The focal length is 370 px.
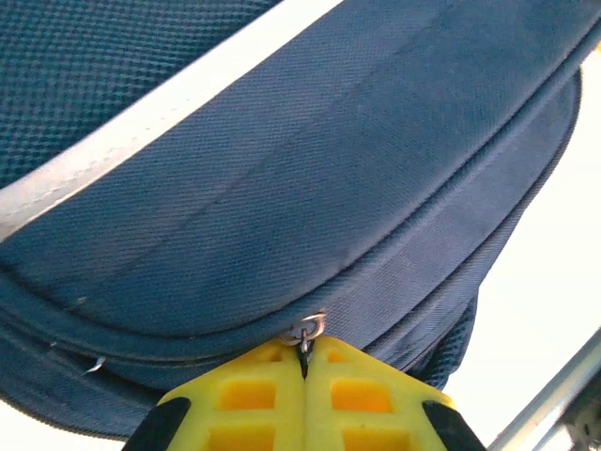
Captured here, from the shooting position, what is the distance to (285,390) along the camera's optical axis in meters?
0.066

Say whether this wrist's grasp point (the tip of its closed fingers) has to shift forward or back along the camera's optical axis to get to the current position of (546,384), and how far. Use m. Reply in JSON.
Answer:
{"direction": "forward", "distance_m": 0.219}

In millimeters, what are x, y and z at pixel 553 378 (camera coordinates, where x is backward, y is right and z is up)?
(-316, 222, -134)

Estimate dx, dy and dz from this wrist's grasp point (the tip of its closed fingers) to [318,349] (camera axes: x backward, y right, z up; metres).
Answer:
(0.012, 0.003, 0.006)

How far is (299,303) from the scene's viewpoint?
8.2 cm

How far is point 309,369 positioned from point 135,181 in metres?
0.054

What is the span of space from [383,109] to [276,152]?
1.31 inches

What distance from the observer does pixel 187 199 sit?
0.081 m

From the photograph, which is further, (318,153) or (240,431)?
(318,153)

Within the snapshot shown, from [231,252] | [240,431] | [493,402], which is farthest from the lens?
[493,402]

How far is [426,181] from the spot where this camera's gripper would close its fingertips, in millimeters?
55

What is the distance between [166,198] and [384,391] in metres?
0.060

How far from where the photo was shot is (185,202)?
0.081 meters

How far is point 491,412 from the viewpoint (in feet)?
0.934

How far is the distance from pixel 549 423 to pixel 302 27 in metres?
0.374

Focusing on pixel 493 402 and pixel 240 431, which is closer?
pixel 240 431

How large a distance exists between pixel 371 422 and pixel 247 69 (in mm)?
81

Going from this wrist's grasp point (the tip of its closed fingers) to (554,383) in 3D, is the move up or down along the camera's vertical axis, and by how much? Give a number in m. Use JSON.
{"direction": "down", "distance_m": 0.104}

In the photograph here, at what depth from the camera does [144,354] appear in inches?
2.97

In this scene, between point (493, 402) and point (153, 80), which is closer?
point (153, 80)

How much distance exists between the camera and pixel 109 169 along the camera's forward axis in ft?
0.258

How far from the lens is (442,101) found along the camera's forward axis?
10.5cm

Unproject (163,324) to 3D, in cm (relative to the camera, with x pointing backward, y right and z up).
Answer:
(-7.7, -2.9, -2.1)

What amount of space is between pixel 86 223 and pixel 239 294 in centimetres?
3.5

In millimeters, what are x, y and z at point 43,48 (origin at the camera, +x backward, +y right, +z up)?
(-78, -55, 38)

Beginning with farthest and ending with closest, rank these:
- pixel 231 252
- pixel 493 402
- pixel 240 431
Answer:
1. pixel 493 402
2. pixel 231 252
3. pixel 240 431

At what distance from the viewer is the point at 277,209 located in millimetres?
86
